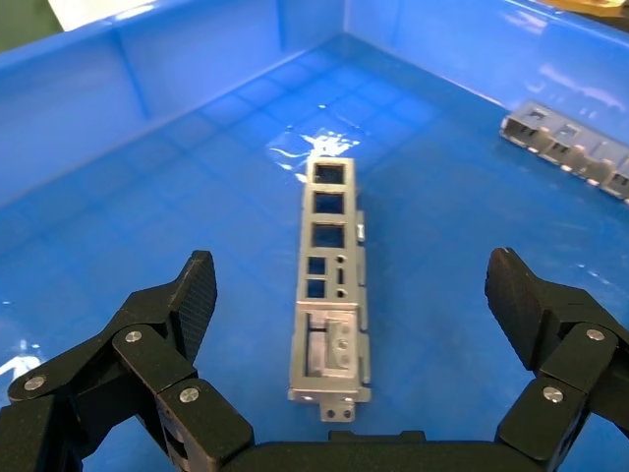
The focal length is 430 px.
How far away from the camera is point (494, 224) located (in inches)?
9.61

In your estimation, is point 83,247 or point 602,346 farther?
point 83,247

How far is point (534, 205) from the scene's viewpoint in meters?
0.253

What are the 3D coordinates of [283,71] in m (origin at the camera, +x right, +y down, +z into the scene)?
(-0.024, -0.127, 0.332)

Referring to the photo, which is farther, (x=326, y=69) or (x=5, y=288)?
(x=326, y=69)

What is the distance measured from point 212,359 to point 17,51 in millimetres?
184

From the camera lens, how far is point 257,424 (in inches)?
7.02

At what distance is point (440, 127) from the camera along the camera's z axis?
0.294 metres

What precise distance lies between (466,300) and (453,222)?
0.050m

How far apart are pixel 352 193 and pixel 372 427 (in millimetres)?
109

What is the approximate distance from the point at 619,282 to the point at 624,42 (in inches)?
5.50

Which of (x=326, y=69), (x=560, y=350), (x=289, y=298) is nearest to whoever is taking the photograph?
(x=560, y=350)

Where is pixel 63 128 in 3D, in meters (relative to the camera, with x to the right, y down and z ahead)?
(-0.144, -0.062, 0.249)

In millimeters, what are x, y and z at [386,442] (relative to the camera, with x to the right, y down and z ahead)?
(12, 35, 72)

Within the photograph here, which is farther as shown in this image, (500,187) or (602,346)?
(500,187)

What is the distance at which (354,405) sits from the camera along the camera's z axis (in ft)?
0.576

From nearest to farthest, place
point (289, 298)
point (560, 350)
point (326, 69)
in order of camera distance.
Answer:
point (560, 350) → point (289, 298) → point (326, 69)

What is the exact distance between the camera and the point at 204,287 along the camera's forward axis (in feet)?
0.478

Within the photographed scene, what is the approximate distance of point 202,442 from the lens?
74 mm

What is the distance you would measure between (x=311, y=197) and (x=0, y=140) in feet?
0.549

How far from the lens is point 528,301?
0.411ft

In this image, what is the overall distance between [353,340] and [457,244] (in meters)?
0.097

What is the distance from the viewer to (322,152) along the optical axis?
0.277 metres
